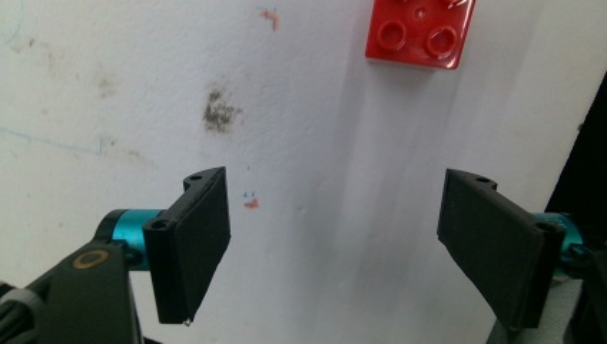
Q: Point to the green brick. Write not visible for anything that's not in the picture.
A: not visible
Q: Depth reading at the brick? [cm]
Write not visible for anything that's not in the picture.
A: Seen from the camera, the brick lies at a depth of 10.3 centimeters.
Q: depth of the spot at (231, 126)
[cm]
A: The spot at (231, 126) has a depth from the camera of 17.2 centimeters.
